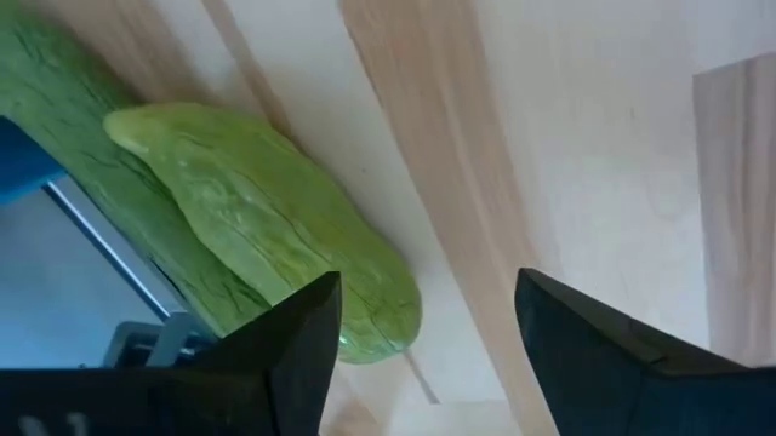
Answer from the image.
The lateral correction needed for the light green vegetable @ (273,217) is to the left.
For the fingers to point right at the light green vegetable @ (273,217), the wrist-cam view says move up.
